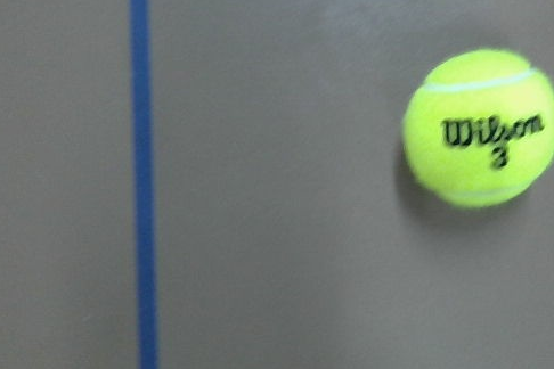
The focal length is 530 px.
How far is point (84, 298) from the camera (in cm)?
26.8
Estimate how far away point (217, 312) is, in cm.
26.9
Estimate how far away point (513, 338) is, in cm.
27.2
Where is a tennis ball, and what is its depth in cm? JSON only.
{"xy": [482, 115], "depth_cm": 21.5}
